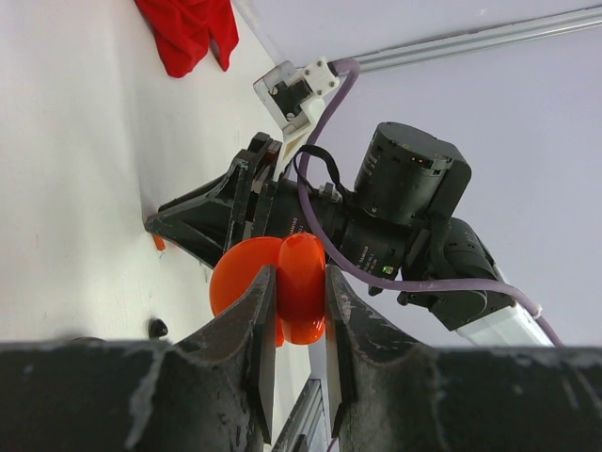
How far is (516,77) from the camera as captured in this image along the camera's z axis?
78.3 cm

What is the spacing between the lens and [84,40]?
0.876 feet

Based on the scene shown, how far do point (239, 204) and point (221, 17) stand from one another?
323 mm

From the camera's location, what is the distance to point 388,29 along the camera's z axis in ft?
2.453

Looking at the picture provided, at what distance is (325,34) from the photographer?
73.9cm

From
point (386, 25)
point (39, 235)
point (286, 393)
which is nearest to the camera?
point (39, 235)

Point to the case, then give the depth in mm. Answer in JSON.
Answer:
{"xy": [303, 292], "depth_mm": 138}

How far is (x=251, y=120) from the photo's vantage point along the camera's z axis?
2.059 ft

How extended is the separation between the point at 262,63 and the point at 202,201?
21.90 inches

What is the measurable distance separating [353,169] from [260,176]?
0.630 meters

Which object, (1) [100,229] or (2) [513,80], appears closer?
(1) [100,229]

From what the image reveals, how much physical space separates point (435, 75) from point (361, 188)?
0.680 metres

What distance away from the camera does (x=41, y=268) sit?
0.213 m

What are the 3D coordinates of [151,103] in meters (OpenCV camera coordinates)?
(-0.146, -0.115, 0.343)

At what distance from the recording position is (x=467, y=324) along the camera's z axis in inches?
11.77

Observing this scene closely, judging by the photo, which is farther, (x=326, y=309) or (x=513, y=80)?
(x=513, y=80)

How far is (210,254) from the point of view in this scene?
0.298m

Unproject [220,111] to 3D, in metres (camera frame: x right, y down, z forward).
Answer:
(-0.117, -0.155, 0.498)
